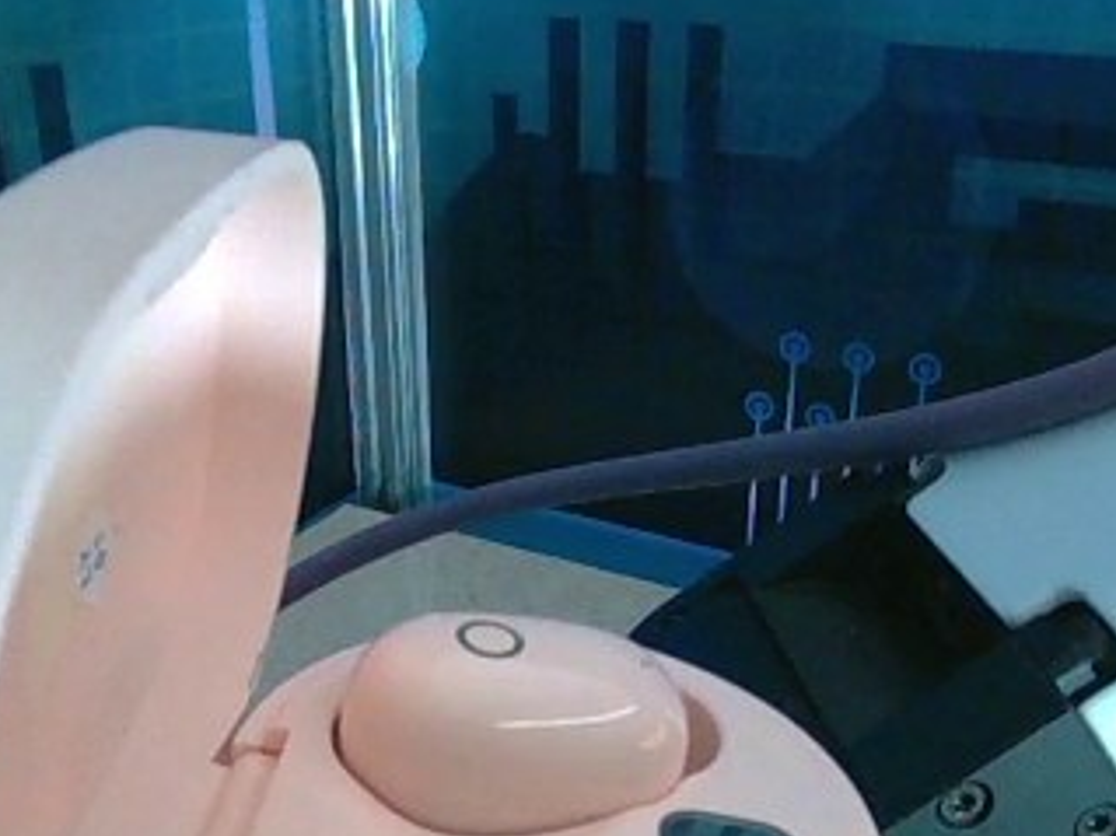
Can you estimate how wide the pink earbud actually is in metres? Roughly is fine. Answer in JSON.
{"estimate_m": 0.02}
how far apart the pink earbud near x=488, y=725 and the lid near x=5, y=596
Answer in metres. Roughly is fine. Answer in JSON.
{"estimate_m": 0.04}
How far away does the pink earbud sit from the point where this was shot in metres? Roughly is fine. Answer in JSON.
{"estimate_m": 0.08}
